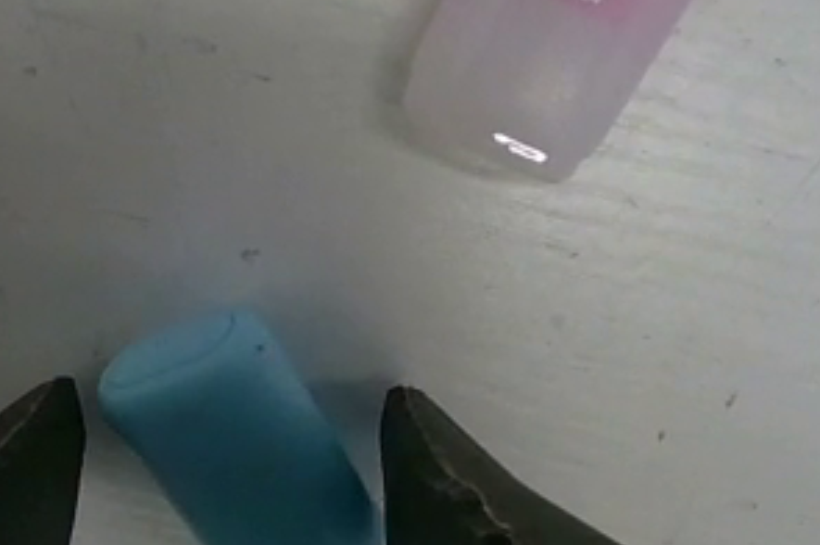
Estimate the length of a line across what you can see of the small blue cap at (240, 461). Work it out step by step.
True size ≈ 2.3 cm
Edges: (176, 504), (317, 410)
Size in the image = √((317 − 176)² + (504 − 410)²) = 169 px
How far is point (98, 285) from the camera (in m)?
0.142
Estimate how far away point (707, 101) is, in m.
0.129
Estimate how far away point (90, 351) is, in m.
0.147
